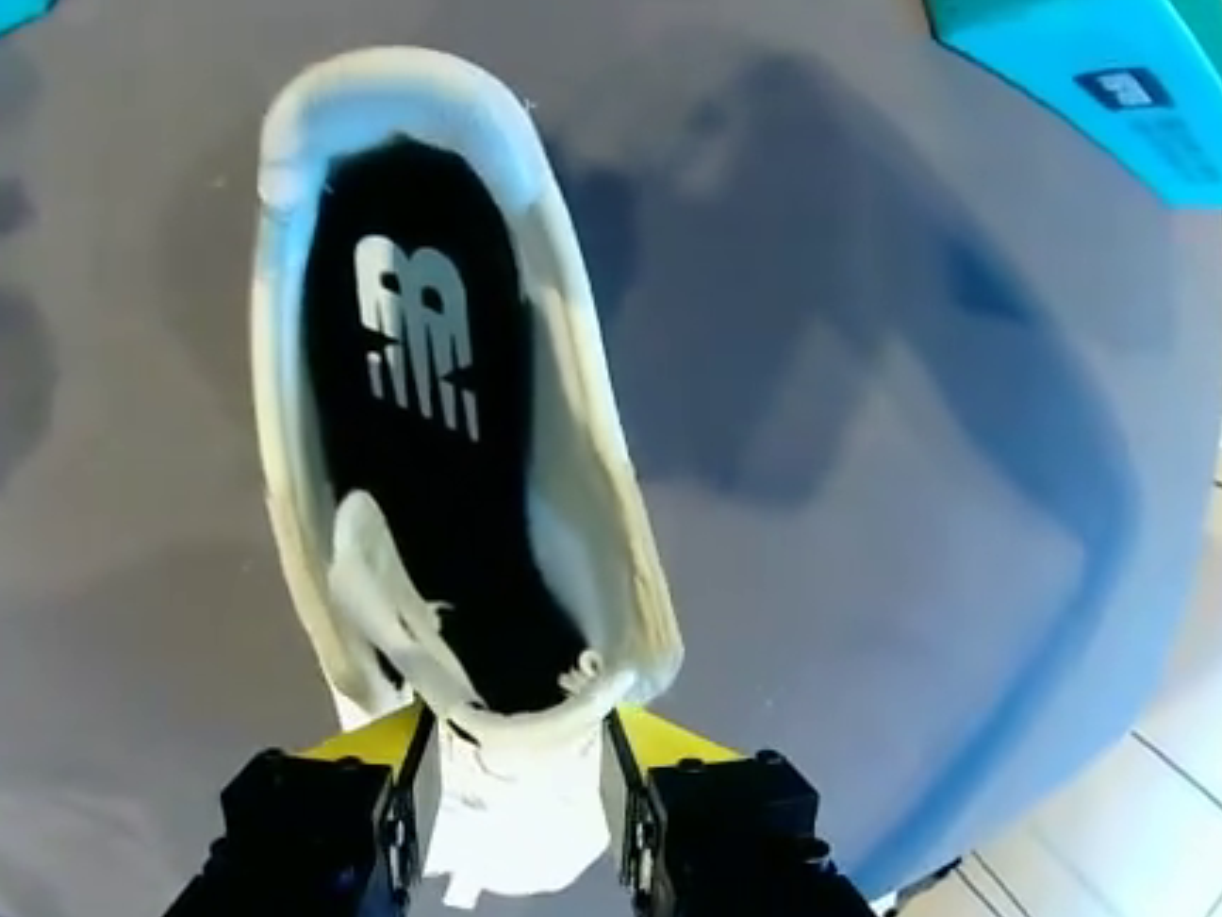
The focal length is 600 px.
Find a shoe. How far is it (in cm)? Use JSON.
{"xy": [417, 425], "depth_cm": 16.5}
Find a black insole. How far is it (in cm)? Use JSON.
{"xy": [417, 326], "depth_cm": 15.4}
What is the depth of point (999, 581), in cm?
28.0
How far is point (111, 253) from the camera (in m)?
0.166
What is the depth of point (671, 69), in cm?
17.8
